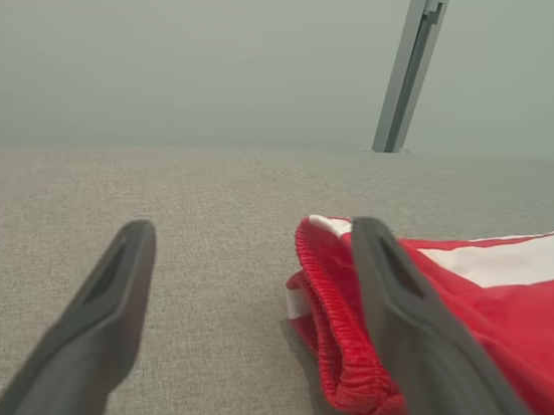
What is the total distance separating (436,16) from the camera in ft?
2.660

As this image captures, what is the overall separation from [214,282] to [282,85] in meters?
0.551

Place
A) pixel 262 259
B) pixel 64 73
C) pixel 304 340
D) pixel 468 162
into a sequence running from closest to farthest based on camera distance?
pixel 304 340
pixel 262 259
pixel 468 162
pixel 64 73

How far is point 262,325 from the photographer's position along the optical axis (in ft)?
0.907

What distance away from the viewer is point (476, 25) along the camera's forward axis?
0.840 m

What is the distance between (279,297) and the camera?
29.7 cm

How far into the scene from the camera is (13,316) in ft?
0.824

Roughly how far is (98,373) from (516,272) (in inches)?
12.99

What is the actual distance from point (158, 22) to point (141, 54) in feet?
0.172

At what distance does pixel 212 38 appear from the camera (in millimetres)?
722

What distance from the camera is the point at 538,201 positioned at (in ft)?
1.624

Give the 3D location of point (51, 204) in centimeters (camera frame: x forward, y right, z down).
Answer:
(34.8, -16.0, -0.2)

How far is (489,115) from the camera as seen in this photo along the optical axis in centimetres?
94.7

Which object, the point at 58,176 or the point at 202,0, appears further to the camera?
the point at 202,0

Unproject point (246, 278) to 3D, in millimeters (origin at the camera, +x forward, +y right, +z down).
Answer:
(306, -18, 44)

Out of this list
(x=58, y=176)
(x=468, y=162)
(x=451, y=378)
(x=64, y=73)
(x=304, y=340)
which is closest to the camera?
(x=451, y=378)

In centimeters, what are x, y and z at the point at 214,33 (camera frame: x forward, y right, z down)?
(72.0, -9.1, -25.6)

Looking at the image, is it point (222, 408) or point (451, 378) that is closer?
point (451, 378)

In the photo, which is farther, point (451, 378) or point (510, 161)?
point (510, 161)

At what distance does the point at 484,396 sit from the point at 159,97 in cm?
73.8

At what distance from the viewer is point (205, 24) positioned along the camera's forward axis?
71.1cm
